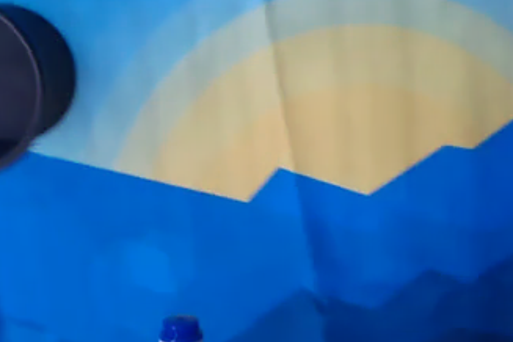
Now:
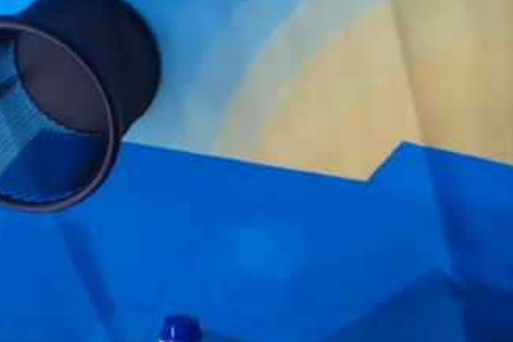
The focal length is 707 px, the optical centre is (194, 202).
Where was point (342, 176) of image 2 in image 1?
[227, 196]
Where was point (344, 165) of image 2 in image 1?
[228, 186]
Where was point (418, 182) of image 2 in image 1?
[288, 206]
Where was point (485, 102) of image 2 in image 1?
[344, 138]
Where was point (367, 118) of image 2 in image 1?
[250, 145]
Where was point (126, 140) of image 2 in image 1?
[35, 150]
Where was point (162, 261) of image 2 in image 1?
[55, 274]
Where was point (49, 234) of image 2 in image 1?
out of view
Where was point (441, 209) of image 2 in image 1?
[308, 231]
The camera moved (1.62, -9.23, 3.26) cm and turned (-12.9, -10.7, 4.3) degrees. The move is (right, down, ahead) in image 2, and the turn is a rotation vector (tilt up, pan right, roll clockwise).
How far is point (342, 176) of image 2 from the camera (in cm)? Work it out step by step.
Match in image 1: (227, 196)
Lens distortion: small
Without the rotation = (227, 196) rotated by (12.9, 10.7, -4.3) degrees = (359, 23)
Parallax in y = 23 - 176 = -153 px
Pixels from centre = 23 - 202 = -179 px
Depth = (focal length * move down - pixels from centre * move ahead) / parallax = (707 * (-9.23) - (-179) * 3.26) / (-153) = (-6525.61 - (-583.54)) / (-153) = -5942.07 / (-153) = 38.8 cm
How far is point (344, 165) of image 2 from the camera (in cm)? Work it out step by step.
Match in image 1: (228, 186)
Lens distortion: small
Without the rotation = (228, 186) rotated by (12.9, 10.7, -4.3) degrees = (359, 12)
Parallax in y = 12 - 165 = -153 px
Pixels from centre = 12 - 202 = -190 px
Depth = (focal length * move down - pixels from centre * move ahead) / parallax = (707 * (-9.23) - (-190) * 3.26) / (-153) = (-6525.61 - (-619.4)) / (-153) = -5906.21 / (-153) = 38.6 cm
